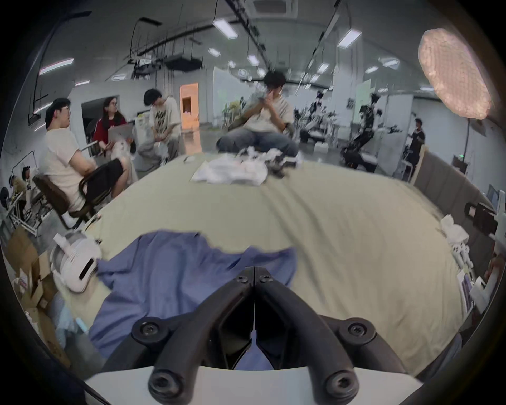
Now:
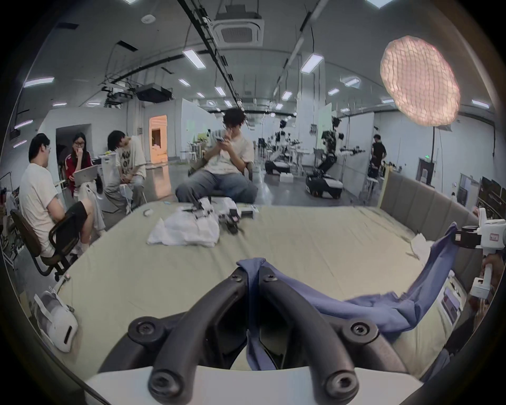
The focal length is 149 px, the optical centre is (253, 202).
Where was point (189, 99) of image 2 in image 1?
[220, 68]
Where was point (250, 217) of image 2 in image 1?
[293, 167]
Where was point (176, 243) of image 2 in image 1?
[222, 181]
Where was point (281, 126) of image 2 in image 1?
[318, 97]
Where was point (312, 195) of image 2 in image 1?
[347, 166]
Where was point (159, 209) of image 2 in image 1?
[200, 156]
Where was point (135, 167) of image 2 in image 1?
[170, 127]
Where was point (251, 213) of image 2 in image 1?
[294, 163]
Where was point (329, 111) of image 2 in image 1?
[367, 88]
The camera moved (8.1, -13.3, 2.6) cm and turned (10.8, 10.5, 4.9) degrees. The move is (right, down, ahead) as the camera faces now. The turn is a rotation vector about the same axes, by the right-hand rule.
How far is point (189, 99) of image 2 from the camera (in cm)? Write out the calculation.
In image 1: (220, 68)
Lens distortion: too large to triangulate
Depth ~ 582.7 cm
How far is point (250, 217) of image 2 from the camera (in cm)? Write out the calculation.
In image 1: (293, 167)
Lens distortion: small
With the camera's turn undone = (293, 167) rotated by (-10.8, -10.5, -4.9) degrees = (262, 194)
Disparity in y = 194 - 217 = -23 px
Pixels from centre = 194 - 202 = -8 px
Depth = (focal length * move down - pixels from centre * move ahead) / disparity = (149 * (-13.3) - (-8) * 2.6) / (-23) = (-1981.7 - (-20.8)) / (-23) = -1960.9 / (-23) = 85.3 cm
